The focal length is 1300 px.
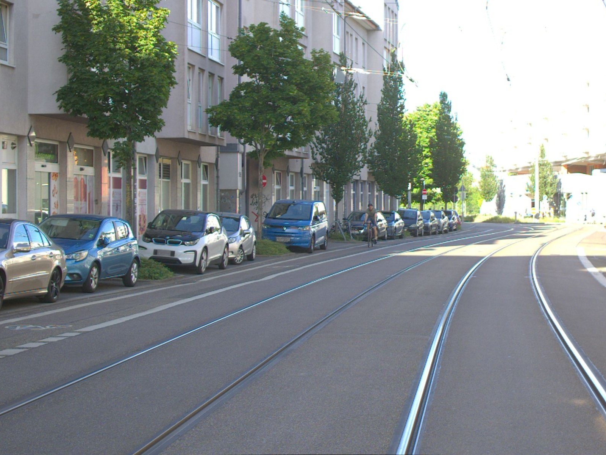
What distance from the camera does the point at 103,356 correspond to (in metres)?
13.3

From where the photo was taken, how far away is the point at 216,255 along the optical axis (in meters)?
33.4

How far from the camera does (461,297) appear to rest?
21.8 metres

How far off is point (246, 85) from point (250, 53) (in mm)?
8662

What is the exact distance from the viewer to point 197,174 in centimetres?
4825

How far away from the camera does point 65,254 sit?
72.6ft

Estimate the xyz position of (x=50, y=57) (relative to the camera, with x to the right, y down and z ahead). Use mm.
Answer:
(-6169, -4127, 31828)

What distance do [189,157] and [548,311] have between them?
28.0 metres

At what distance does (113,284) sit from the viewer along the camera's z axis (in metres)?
27.6

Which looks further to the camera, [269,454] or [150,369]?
[150,369]

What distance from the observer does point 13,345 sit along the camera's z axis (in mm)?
14760

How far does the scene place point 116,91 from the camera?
2991 centimetres

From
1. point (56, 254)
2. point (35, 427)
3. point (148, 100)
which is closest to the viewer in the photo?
point (35, 427)

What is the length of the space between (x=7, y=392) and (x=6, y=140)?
2043 centimetres

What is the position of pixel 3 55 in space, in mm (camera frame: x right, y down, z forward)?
(-6821, -3892, 29639)

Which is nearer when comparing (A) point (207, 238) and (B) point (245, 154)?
(A) point (207, 238)

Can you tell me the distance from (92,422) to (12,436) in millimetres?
840

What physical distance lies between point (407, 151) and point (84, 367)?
60631mm

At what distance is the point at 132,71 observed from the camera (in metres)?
29.6

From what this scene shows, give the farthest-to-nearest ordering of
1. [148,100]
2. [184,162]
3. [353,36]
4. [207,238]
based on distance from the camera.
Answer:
[353,36]
[184,162]
[207,238]
[148,100]

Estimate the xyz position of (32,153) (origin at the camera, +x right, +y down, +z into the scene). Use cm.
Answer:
(-661, -179, 3185)

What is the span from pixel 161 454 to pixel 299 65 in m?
38.1

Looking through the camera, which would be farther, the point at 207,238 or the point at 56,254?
the point at 207,238
